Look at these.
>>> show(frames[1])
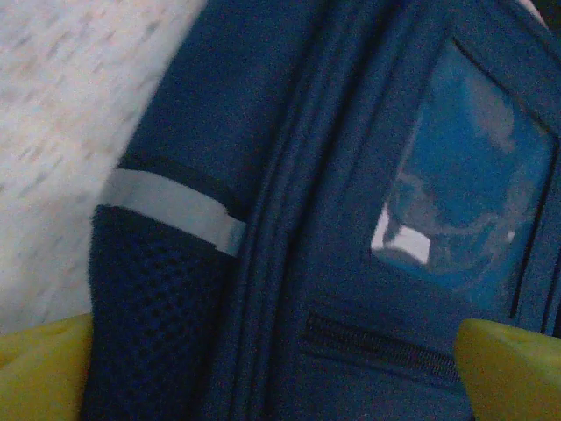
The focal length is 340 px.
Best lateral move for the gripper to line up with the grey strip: left.
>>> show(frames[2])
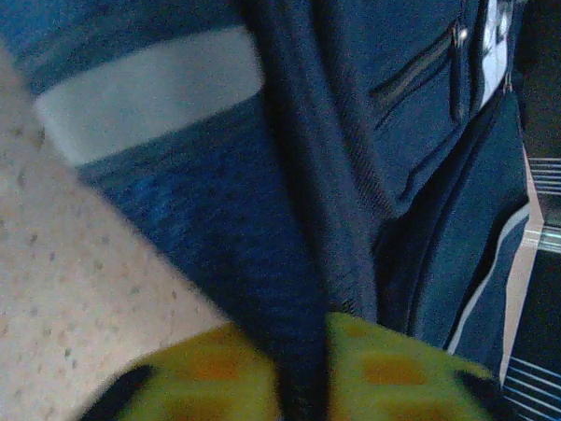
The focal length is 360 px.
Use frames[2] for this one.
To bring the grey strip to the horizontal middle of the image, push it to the right.
